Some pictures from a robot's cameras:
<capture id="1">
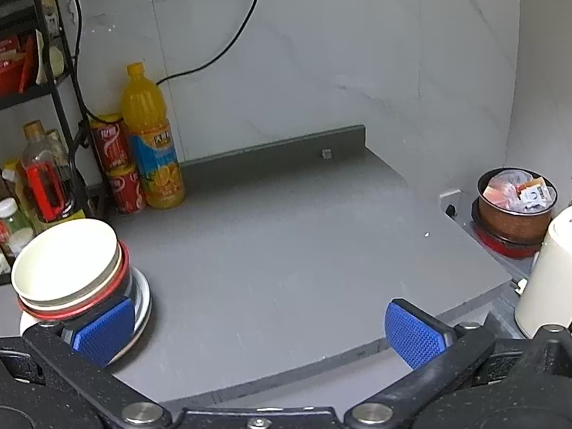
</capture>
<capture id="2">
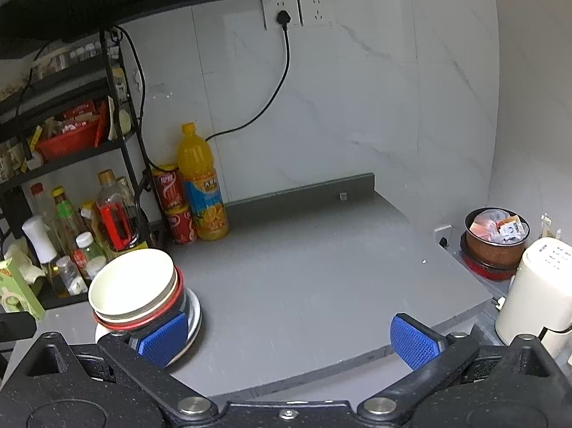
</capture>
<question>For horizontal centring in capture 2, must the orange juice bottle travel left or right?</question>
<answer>Right</answer>
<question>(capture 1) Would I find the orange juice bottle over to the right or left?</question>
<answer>Left</answer>
